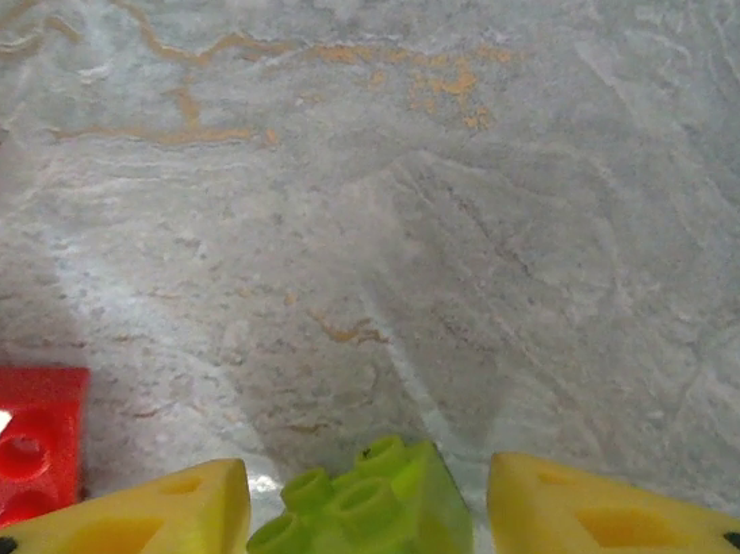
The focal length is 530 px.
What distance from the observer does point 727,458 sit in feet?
0.300

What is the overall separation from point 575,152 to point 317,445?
7.3 cm

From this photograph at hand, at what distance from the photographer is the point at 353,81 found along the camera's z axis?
95 millimetres

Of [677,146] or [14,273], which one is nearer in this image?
[677,146]

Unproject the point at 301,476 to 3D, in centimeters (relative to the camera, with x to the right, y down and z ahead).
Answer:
(-1.3, 3.7, 9.7)

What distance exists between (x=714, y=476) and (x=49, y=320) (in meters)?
0.133

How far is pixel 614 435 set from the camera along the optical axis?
94 mm

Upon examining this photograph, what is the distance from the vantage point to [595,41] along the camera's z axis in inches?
3.45

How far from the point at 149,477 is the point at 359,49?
97 millimetres

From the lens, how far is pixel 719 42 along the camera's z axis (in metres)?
0.085

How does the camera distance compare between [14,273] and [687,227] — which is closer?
[687,227]

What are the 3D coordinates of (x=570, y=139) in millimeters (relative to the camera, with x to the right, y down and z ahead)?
(34, -23, 90)

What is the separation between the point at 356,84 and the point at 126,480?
0.095 meters

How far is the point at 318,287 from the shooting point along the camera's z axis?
0.101 m

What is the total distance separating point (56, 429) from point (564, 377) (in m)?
0.092

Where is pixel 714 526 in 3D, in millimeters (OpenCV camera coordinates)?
(42, 31, 64)

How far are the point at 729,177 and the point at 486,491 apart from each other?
69mm

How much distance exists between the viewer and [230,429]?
0.352 ft

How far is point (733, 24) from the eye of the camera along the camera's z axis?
0.084m

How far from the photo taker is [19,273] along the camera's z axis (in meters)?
0.112
